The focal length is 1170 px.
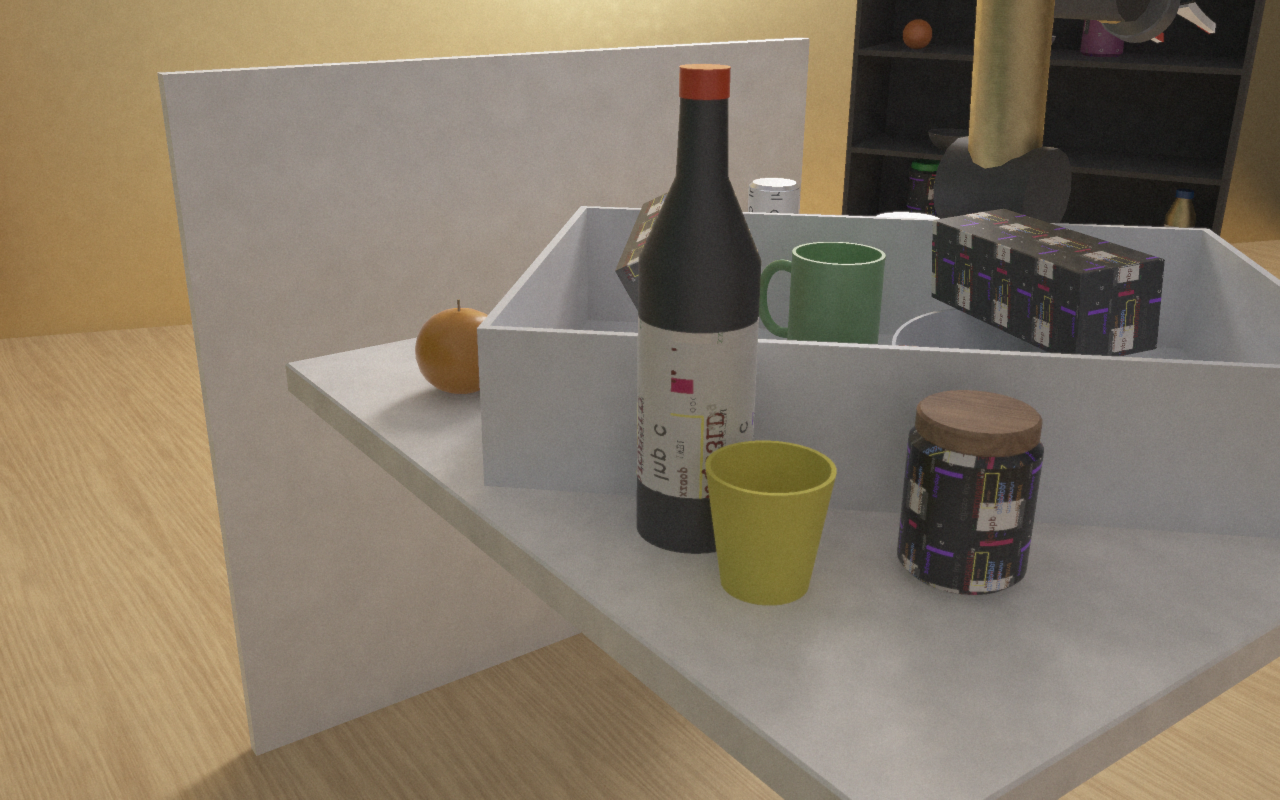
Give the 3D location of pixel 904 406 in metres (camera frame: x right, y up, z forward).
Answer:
(0.177, -0.004, 0.784)

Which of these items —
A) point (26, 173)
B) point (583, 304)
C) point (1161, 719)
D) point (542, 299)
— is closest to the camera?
point (1161, 719)

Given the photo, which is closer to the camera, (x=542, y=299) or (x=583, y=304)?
(x=542, y=299)

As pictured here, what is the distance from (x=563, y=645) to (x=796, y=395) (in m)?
1.034

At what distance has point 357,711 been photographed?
1.566 metres

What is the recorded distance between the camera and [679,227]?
27.28 inches

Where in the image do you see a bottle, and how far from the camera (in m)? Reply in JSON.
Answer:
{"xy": [694, 325], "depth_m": 0.700}

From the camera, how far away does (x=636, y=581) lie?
2.375 feet

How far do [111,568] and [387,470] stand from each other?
1.226 m

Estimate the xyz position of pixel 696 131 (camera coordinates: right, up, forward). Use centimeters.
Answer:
(3.3, 15.6, 68.1)

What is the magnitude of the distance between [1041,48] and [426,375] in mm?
661

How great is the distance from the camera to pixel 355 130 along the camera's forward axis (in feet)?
4.334

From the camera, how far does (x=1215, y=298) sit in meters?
1.054

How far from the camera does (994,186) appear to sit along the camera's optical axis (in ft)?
3.828

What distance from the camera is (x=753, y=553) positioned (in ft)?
2.237

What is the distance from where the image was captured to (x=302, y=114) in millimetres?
1280

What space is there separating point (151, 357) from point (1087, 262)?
2.547m

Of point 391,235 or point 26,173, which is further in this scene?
point 26,173

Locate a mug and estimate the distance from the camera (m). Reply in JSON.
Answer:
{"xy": [829, 293], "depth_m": 1.014}
